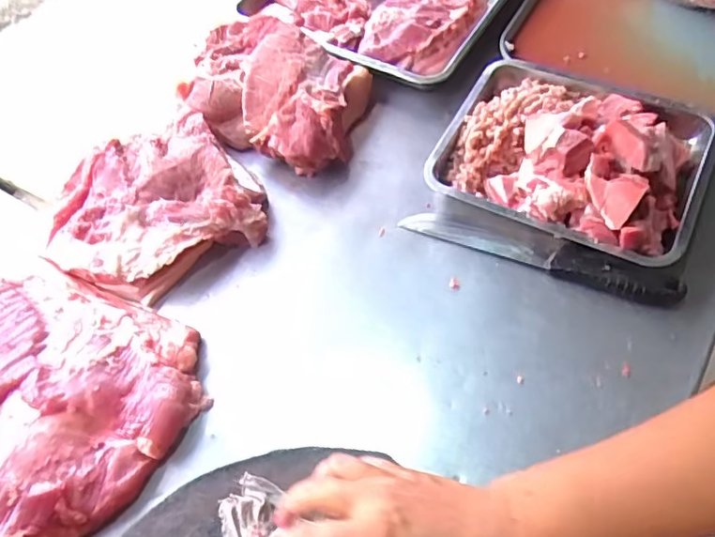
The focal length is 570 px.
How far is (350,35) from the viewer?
34.22 inches

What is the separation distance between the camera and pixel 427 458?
1.869ft

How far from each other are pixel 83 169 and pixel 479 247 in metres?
0.503

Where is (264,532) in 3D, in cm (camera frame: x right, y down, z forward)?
(-7.1, 20.1, 43.5)

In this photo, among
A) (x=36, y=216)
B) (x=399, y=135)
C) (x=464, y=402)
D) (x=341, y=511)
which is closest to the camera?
(x=341, y=511)

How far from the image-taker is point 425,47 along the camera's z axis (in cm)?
83.6

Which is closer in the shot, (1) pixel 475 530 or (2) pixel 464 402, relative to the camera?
(1) pixel 475 530

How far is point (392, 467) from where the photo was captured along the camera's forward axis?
390mm

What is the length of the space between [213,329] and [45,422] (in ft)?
0.623

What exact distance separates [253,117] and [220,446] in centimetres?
42.1

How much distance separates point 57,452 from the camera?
1.809 feet

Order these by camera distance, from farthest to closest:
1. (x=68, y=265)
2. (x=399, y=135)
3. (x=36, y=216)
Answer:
(x=36, y=216) → (x=399, y=135) → (x=68, y=265)

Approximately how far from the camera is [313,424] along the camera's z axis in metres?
0.598

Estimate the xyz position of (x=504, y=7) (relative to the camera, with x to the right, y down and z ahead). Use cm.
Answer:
(22.8, -40.6, 88.8)

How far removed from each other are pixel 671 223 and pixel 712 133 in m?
0.137

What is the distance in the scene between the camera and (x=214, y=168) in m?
0.702

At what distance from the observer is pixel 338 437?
23.25 inches

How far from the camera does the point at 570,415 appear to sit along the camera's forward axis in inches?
22.75

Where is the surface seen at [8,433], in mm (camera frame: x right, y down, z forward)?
(-339, 160, 557)

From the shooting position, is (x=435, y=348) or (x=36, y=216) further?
(x=36, y=216)

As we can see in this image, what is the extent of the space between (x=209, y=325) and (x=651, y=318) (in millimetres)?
494

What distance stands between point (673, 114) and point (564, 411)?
0.430m

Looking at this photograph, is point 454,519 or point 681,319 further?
point 681,319
